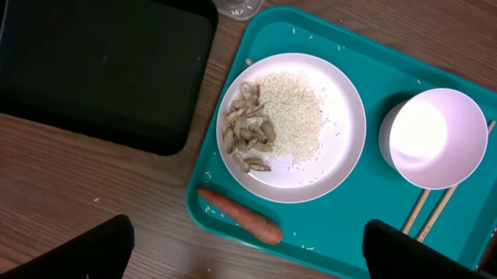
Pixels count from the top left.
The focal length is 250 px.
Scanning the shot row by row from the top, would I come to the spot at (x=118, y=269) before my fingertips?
no
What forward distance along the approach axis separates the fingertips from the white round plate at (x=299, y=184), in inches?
8 in
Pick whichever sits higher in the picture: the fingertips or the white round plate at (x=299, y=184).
the white round plate at (x=299, y=184)
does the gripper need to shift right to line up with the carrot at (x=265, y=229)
yes
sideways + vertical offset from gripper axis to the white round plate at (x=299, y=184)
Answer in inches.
3 in to the right; 5 in down
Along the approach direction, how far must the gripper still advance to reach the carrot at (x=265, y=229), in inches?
7 in
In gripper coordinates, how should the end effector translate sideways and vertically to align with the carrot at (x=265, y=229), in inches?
1 in to the right; 7 in down
